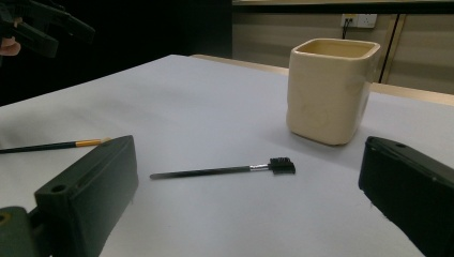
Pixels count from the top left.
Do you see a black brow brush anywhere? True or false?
True.
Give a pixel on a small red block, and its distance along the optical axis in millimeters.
The camera can't see the small red block from here.
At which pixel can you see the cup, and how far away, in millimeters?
(331, 90), 245 millimeters
